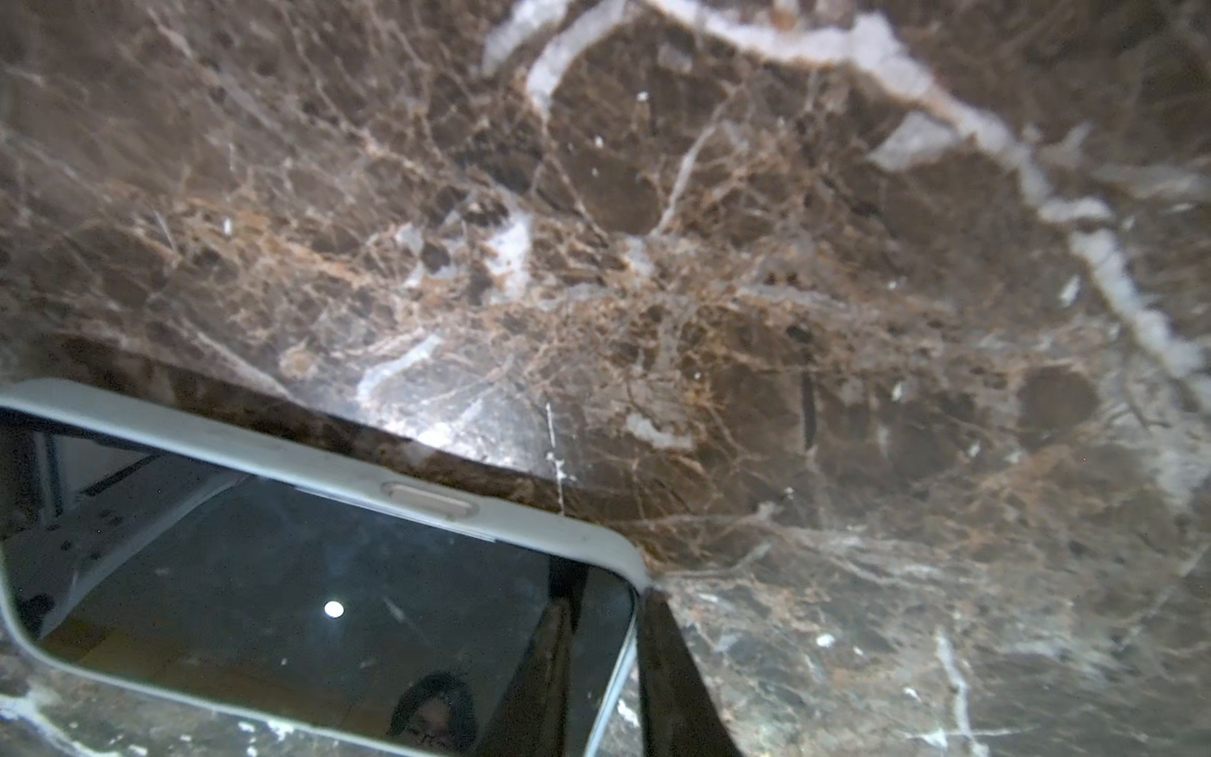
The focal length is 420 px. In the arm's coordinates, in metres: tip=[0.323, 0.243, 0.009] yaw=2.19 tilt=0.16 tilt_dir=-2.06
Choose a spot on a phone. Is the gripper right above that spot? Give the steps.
Phone: at (233, 571)
Where the gripper would land: (602, 604)
Gap right in the picture: about -0.088 m
Gap up in the picture: about 0.005 m
Picture right, in the arm's axes = (cos(yaw), sin(yaw)) = (cos(2.19), sin(2.19)) = (-0.580, 0.814)
Picture up, in the arm's axes = (-sin(yaw), cos(yaw)) = (-0.814, -0.580)
Move = gap right * picture right + gap up * picture up = -0.088 * (-0.580, 0.814) + 0.005 * (-0.814, -0.580) = (0.047, -0.075) m
Goal = tip + move = (0.323, 0.243) + (0.047, -0.075) = (0.370, 0.168) m
Distance to move = sqrt(0.047^2 + (-0.075)^2) = 0.089 m
Lined up (within 0.02 m)? 0.089 >= 0.02, so no
